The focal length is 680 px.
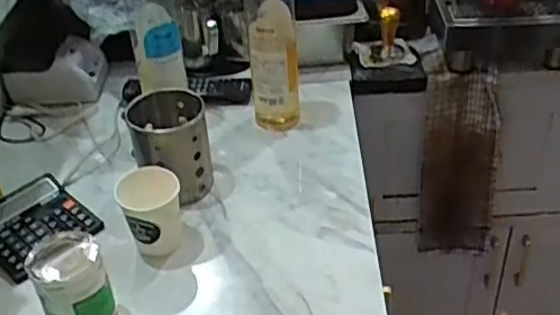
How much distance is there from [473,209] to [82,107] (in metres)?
0.74

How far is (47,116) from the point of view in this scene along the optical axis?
1127 millimetres

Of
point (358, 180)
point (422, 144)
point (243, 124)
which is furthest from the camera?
point (422, 144)

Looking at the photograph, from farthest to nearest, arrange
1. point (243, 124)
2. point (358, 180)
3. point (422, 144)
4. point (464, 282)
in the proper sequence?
point (464, 282)
point (422, 144)
point (243, 124)
point (358, 180)

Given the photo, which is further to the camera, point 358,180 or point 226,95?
point 226,95

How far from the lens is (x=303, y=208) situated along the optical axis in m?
0.92

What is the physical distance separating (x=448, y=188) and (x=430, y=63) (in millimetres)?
245

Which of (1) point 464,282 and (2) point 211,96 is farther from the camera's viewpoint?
(1) point 464,282

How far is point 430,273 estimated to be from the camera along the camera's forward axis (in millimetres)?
1422

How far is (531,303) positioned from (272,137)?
0.81 meters

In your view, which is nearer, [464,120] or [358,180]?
[358,180]

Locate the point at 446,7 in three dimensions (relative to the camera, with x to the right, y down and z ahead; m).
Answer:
(0.287, -0.258, 1.168)

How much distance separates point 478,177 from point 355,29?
355mm

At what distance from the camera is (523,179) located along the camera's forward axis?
4.154ft

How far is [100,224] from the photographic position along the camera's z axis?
89.7cm

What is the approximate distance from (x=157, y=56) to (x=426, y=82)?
44.1 centimetres

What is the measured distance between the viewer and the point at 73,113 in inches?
44.58

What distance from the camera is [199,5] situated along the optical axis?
1210mm

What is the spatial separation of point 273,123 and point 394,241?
45.8 cm

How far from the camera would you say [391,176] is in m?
1.26

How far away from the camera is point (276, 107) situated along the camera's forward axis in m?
1.03

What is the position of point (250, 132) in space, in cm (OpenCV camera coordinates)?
(-4.7, -4.0, 107.2)

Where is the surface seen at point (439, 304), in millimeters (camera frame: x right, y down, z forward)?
(347, 320, 1480)
